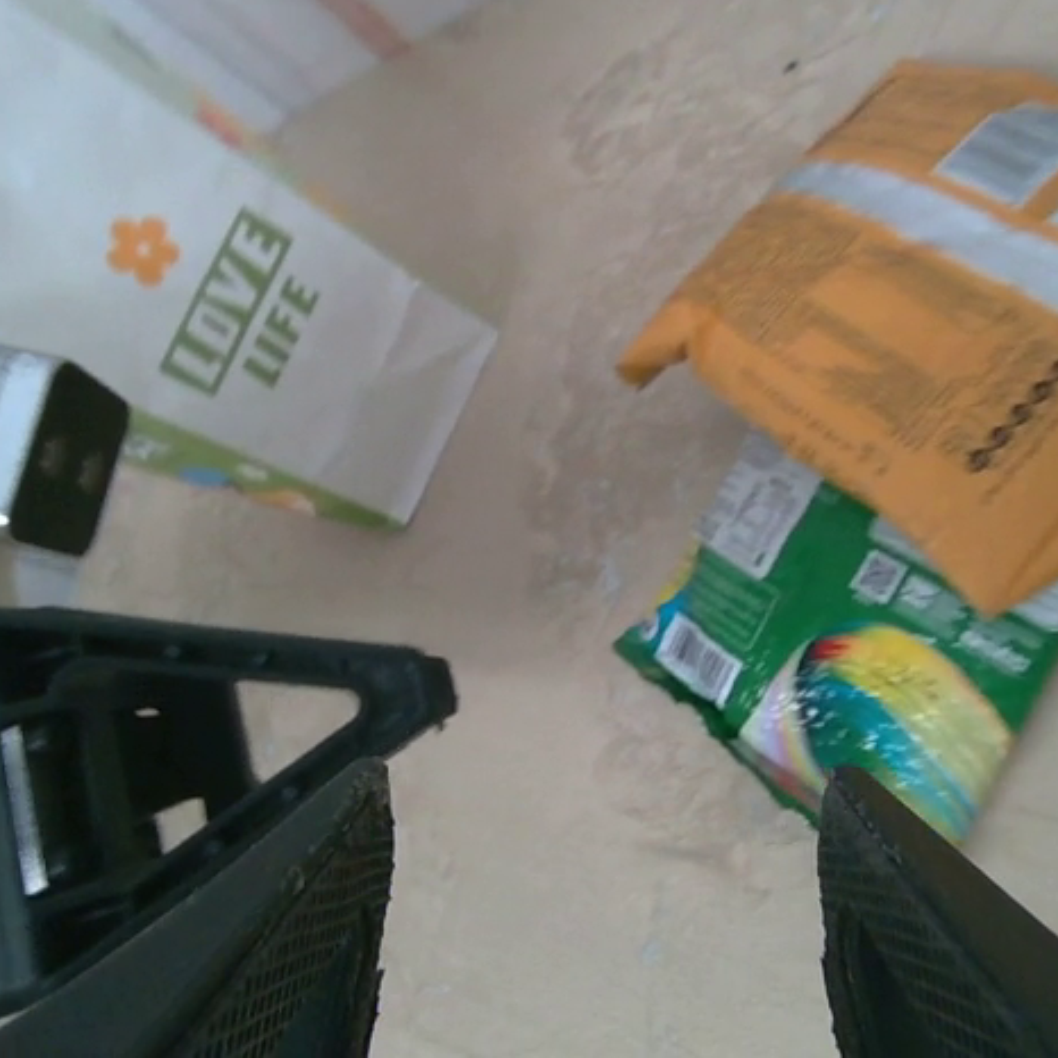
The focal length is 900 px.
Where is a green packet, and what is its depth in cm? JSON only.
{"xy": [825, 650], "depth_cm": 25.4}
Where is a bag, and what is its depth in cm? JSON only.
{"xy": [1022, 298], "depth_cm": 23.1}
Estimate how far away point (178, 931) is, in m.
0.064
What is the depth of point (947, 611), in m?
0.236
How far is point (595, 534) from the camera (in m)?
0.363
